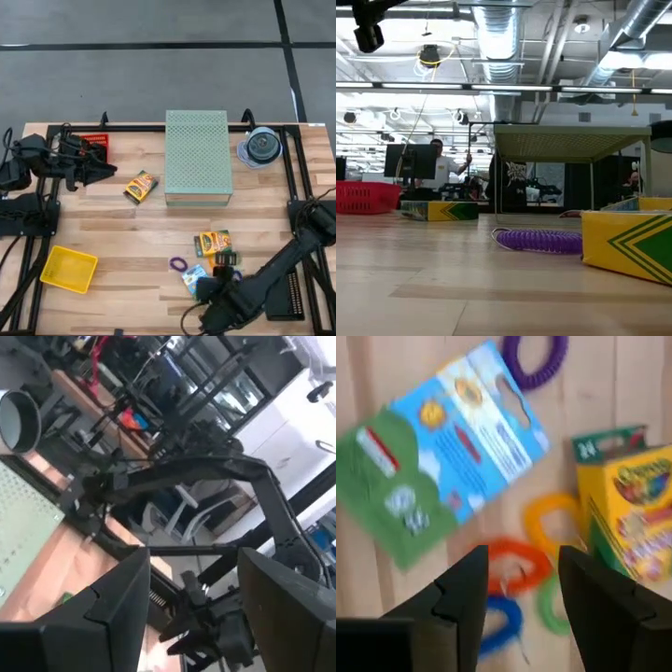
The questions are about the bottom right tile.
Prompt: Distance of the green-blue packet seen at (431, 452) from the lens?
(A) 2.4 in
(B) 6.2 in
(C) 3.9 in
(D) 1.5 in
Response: B

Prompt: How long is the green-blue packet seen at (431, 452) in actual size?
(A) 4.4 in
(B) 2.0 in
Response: A

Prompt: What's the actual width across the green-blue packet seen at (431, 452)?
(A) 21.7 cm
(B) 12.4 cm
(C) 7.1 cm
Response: C

